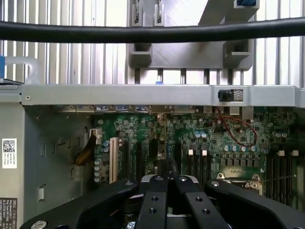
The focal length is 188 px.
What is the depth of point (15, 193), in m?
0.159
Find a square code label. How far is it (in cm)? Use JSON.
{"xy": [8, 146], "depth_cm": 15.8}
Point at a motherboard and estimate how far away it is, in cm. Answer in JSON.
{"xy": [214, 143], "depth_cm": 29.8}
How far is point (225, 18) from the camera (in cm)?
30.4
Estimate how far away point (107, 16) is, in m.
0.325
